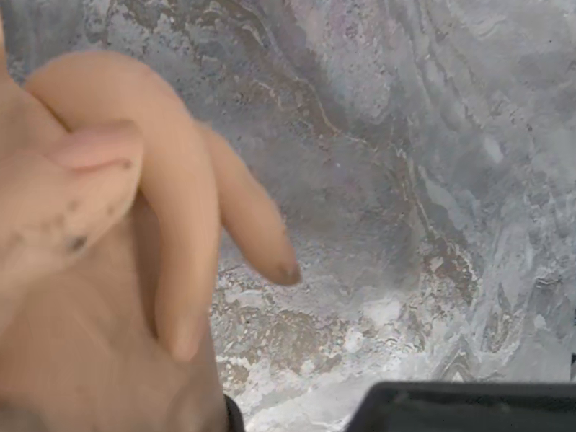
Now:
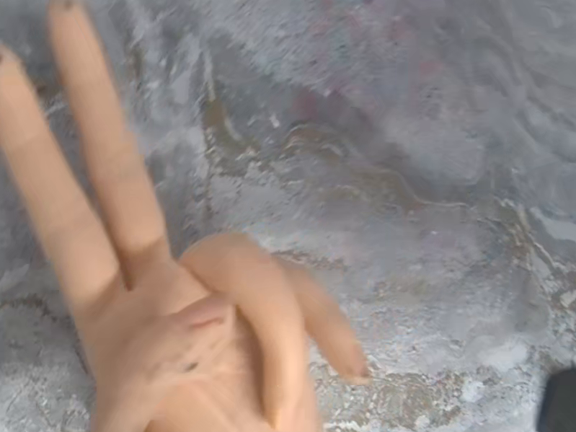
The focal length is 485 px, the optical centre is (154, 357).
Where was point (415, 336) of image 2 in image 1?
[311, 273]
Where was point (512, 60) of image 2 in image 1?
[421, 5]
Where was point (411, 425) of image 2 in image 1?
[297, 369]
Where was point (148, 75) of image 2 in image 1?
out of view
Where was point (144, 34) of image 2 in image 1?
out of view
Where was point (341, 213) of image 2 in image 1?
[254, 114]
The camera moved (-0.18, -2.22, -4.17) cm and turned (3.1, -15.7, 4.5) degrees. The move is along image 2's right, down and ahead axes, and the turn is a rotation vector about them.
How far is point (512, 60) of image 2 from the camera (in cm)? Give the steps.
Match in image 1: (421, 5)
Lens distortion: small, but non-square pixels can throw off triangulation
Depth by eye ~ 25.1 cm
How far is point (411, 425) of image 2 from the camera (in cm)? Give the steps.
Match in image 1: (297, 369)
Lens distortion: small
With the camera's turn undone = (297, 369) rotated by (-3.1, 15.7, -4.5) degrees = (461, 380)
Shift in x = 461 - 411 = 50 px
Pixels from centre = 461 - 154 = 307 px
Depth = (focal length * move right - pixels from centre * move ahead) / shift = (485 * (-0.18) - 307 * (-4.17)) / 50 = (-87.3 - (-1280.19)) / 50 = 1192.89 / 50 = 23.9 cm
